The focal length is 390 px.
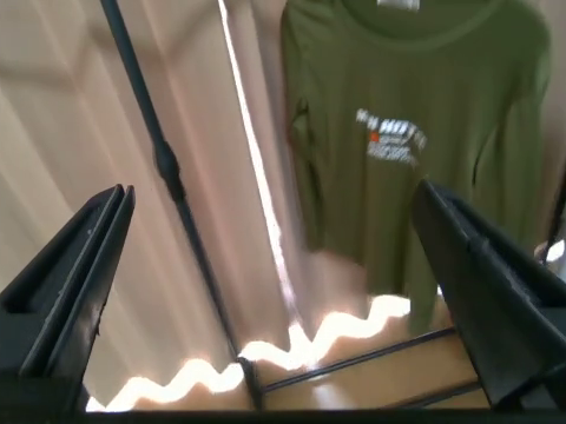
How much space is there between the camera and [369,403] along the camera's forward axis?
1.01 meters

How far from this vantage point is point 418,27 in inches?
16.13

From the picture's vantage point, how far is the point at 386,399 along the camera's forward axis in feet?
3.30

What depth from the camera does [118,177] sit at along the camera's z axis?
2.137 feet

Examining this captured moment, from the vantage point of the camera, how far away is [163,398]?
106.3 cm
